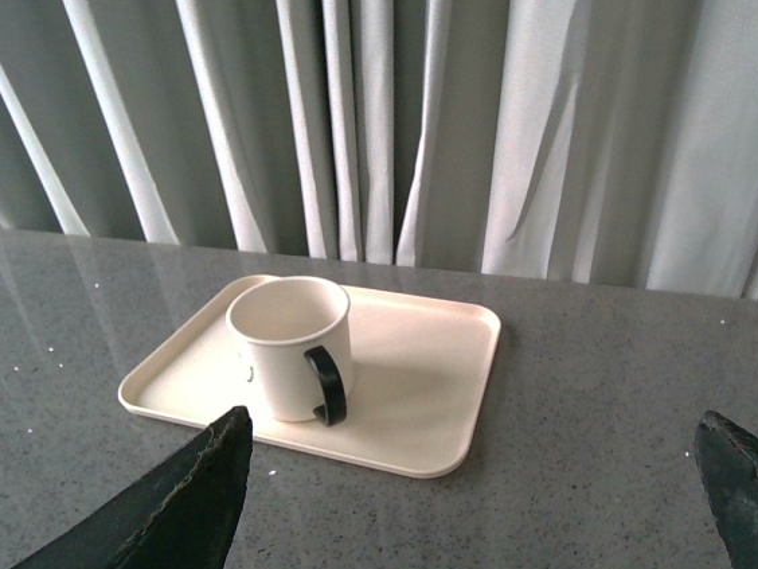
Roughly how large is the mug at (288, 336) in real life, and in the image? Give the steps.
Actual span ≈ 12.0 cm
Endpoints: (285, 278), (293, 422)
Span in pixels = √((293 − 285)² + (422 − 278)²) = 144 px
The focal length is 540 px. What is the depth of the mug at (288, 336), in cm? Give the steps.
Depth = focal length × actual span / span in pixels = 540 × 12.0 / 144 = 45.0 cm
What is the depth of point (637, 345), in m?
0.525
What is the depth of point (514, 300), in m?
0.593
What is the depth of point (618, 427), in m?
0.431
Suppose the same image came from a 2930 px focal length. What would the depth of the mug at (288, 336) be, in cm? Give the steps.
Depth = focal length × actual span / span in pixels = 2930 × 12.0 / 144 = 244.2 cm
